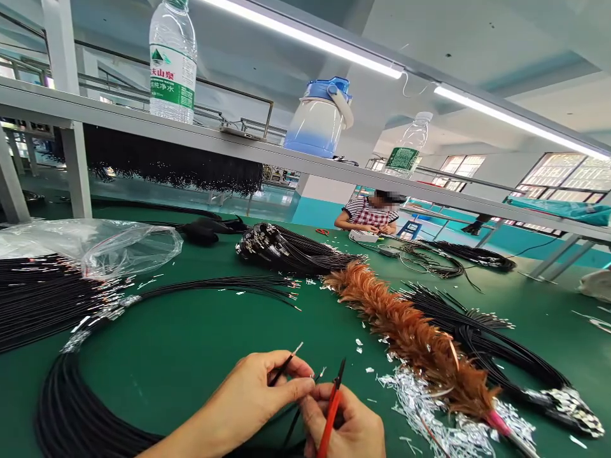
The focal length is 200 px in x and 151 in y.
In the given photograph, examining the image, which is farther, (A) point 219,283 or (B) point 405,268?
(B) point 405,268

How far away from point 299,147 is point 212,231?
504 millimetres

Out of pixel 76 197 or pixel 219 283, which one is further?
pixel 76 197

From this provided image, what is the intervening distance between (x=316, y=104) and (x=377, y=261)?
84.3 cm

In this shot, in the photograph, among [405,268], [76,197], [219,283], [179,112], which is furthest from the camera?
[405,268]

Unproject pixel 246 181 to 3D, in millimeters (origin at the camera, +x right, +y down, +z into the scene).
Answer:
(-550, -596, 1880)

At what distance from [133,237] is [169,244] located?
16.1 cm

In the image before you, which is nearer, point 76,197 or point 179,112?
point 179,112

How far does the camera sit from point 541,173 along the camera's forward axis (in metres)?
6.041

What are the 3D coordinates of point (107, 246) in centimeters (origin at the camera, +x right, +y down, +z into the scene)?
(-44.5, 5.3, 45.5)

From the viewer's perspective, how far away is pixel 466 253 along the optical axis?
1.416m

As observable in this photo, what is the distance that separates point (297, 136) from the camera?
418mm

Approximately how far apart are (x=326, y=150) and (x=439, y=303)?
73.9cm

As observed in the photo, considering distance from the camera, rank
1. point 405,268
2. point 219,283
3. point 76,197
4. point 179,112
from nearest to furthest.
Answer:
point 179,112, point 219,283, point 76,197, point 405,268

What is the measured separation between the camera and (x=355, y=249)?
103.7cm

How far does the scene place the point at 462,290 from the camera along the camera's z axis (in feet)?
2.803

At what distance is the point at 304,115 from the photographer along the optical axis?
1.322ft

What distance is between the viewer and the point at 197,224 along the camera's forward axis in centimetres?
73.8

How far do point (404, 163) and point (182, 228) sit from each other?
30.71 inches

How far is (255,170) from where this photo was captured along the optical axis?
184.1 cm

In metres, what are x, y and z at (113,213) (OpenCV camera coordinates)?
(-0.925, -0.097, 0.974)

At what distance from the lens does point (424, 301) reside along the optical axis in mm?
671

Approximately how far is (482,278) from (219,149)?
1.417 meters
